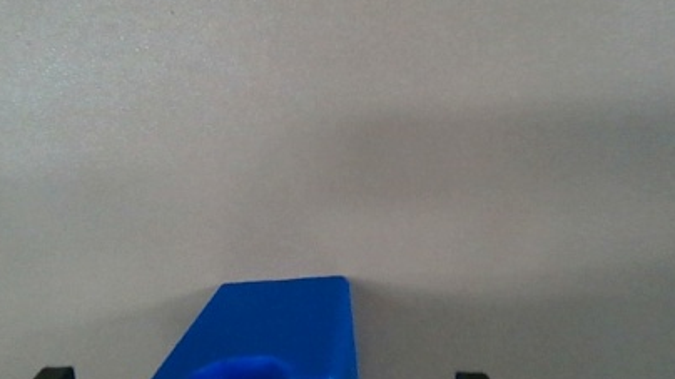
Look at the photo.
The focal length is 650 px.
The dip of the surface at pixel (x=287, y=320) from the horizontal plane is 90°.
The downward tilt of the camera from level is 80°.
